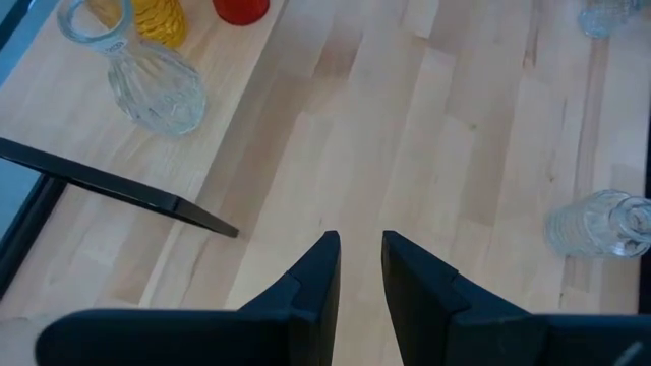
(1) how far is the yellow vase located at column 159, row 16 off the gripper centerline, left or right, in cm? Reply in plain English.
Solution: The left-right offset of the yellow vase located at column 159, row 16 with respect to the end effector is 14.7cm to the left.
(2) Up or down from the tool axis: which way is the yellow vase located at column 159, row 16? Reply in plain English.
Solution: In the gripper's own frame, the vertical direction toward the yellow vase located at column 159, row 16 is up.
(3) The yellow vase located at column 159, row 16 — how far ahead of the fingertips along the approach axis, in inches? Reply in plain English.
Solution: Depth-wise, along the approach, the yellow vase located at column 159, row 16 lies in front of the fingers by 7.7in.
